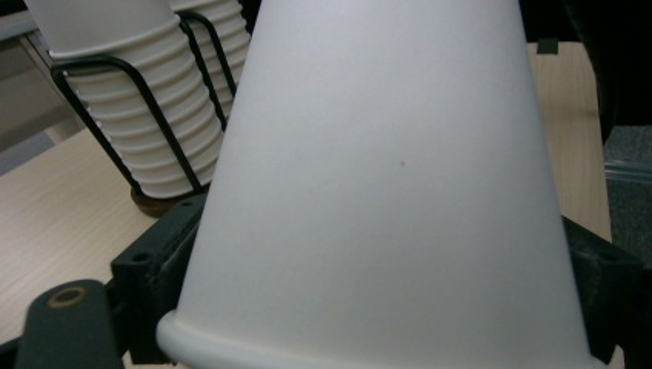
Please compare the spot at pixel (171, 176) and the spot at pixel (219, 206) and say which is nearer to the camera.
The spot at pixel (219, 206)

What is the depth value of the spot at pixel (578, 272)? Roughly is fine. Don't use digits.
Three inches

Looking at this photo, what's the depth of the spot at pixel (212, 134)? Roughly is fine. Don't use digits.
Eleven inches

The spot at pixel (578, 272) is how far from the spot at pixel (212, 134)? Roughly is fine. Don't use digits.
Ten inches

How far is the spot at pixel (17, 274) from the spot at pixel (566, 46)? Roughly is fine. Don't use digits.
Twenty-three inches

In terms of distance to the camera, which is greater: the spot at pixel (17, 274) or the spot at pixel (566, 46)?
The spot at pixel (566, 46)

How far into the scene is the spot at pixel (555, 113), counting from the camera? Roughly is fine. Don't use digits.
Twelve inches

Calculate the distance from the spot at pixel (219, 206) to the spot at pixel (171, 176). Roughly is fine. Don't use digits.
Nine inches

